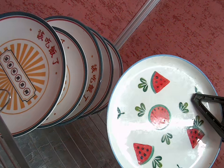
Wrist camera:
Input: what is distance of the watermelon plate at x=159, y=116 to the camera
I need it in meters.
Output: 0.271 meters
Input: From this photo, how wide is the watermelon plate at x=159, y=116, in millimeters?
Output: 38 millimeters
